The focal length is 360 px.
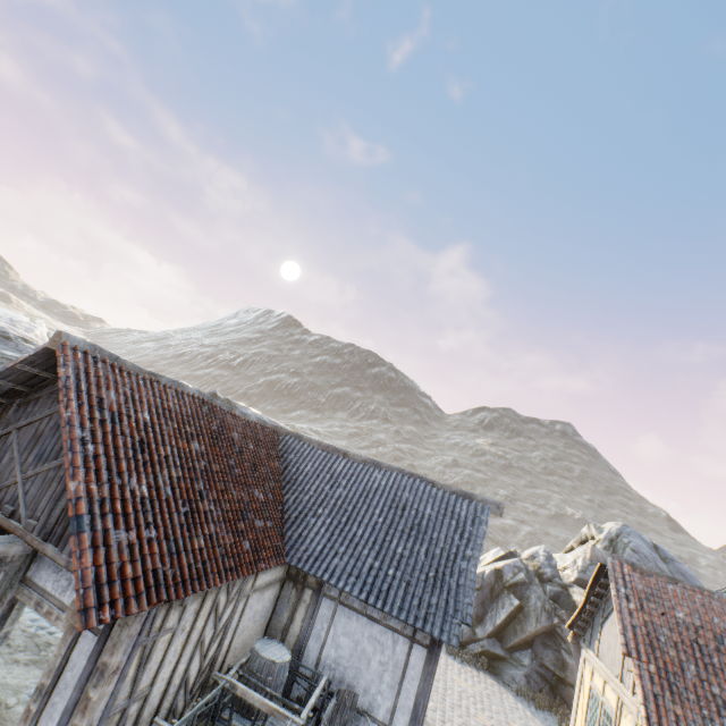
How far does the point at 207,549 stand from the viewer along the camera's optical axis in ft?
21.6

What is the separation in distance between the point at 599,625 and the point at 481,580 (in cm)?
746

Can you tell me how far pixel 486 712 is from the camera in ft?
37.8

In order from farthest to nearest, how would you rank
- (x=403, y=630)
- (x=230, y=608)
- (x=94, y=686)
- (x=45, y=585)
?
(x=403, y=630) → (x=230, y=608) → (x=45, y=585) → (x=94, y=686)

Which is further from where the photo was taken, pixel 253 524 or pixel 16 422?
pixel 253 524

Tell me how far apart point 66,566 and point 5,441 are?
2.76 m

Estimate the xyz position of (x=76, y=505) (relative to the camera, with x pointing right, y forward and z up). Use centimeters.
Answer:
(-374, 473, -186)

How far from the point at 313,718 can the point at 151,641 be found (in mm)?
4879

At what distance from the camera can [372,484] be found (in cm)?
1102

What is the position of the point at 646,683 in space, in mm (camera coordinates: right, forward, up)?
(5997, 7691, -6790)

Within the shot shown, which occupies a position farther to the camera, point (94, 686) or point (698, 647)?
point (698, 647)

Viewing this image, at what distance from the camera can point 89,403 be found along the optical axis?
5.77 m

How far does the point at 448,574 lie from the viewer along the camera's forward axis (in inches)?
347

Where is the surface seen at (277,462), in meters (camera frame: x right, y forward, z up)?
(-2.70, 11.46, -3.13)

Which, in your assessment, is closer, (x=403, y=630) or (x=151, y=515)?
(x=151, y=515)

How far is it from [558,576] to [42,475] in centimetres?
1959

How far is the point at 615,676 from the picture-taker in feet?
29.4

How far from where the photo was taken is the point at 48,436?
6.10 meters

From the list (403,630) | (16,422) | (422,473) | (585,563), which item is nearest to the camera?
(16,422)

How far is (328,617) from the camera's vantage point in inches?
359

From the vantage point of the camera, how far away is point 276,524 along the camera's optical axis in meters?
9.43

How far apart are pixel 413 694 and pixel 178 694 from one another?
5028 millimetres

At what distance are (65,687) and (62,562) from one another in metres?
1.57
